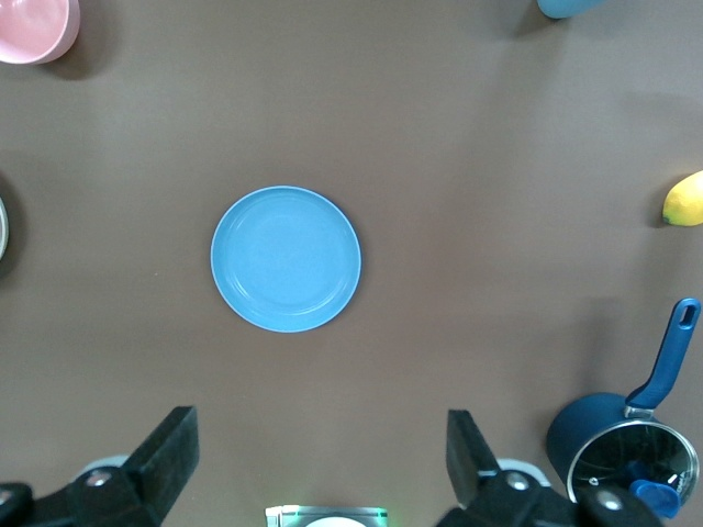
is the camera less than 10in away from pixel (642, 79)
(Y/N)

N

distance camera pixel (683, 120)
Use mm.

It's roughly 544mm from the lens.

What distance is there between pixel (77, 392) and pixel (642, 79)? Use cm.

Around 90.2cm, point to point.

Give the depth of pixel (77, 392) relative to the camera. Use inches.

Its depth is about 25.2in.

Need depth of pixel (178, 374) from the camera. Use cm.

It's roughly 63.3cm from the lens.

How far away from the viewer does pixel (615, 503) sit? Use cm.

9.3cm, roughly.

